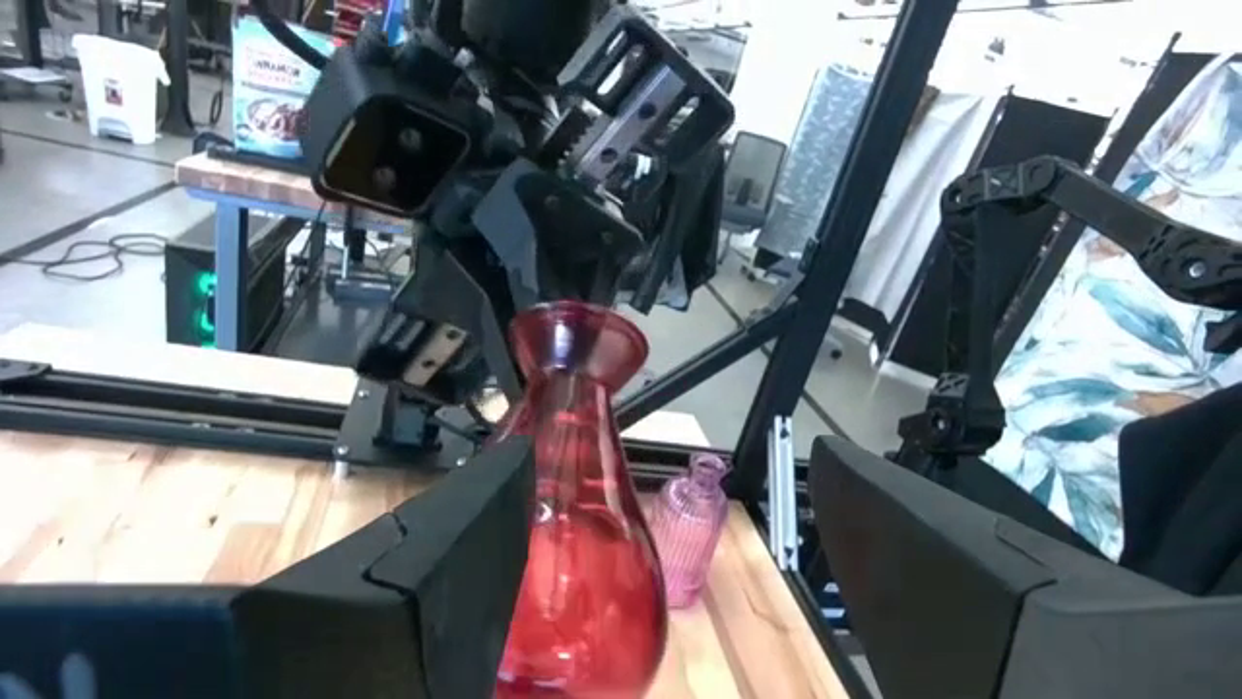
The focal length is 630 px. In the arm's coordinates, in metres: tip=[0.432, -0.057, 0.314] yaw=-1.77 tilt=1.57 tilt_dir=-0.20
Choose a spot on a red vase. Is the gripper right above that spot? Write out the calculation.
Red vase: at (588, 632)
Going straight down, the gripper lands at: (622, 661)
Offset right in the image ≈ -0.008 m
Offset up in the image ≈ 0.003 m
Image right, in the arm's axes = (cos(yaw), sin(yaw)) = (cos(-1.77), sin(-1.77)) = (-0.198, -0.980)
Image up, in the arm's axes = (-sin(yaw), cos(yaw)) = (0.980, -0.198)
Move = offset right × image right + offset up × image up = -0.008 × (-0.198, -0.980) + 0.003 × (0.980, -0.198) = (0.005, 0.007) m
New position = tip + move = (0.432, -0.057) + (0.005, 0.007) = (0.437, -0.050) m
Length of the move = √(0.005² + 0.007²) = 0.009 m
Lined up (within 0.02 m)? 0.009 < 0.02, so yes
